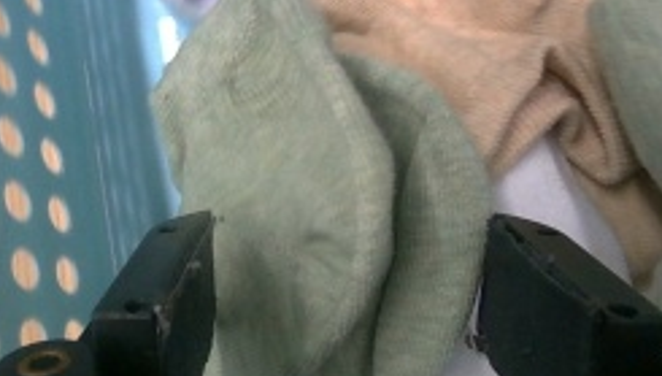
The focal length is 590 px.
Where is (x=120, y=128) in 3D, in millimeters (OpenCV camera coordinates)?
(-58, -16, 160)

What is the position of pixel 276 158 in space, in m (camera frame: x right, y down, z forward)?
(-0.010, -0.005, 0.104)

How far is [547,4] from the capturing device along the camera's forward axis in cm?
14.2

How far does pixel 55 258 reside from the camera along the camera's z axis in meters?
0.128

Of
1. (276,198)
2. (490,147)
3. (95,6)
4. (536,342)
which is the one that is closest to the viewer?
(536,342)

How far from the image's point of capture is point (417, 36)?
0.143 m

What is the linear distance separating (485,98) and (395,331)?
2.11 inches

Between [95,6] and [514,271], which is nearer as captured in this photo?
[514,271]

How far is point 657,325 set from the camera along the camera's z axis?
0.219ft

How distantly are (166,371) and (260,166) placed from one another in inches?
1.85

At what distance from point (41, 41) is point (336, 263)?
0.343 feet

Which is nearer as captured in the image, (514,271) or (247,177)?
(514,271)

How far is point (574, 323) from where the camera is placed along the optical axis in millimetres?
71

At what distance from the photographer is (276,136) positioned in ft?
0.343

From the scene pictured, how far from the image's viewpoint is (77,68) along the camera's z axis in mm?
161

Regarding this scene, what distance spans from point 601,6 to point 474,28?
1.20 inches

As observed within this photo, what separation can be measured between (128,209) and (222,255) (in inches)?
2.78

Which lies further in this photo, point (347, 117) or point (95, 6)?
point (95, 6)

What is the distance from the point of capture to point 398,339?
0.106m

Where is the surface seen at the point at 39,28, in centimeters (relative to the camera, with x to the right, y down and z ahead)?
(-7.5, -4.1, 14.9)

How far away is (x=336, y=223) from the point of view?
0.313ft

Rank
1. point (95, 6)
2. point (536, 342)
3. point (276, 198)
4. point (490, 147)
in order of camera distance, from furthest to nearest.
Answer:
point (95, 6), point (490, 147), point (276, 198), point (536, 342)

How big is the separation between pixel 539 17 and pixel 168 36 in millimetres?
96
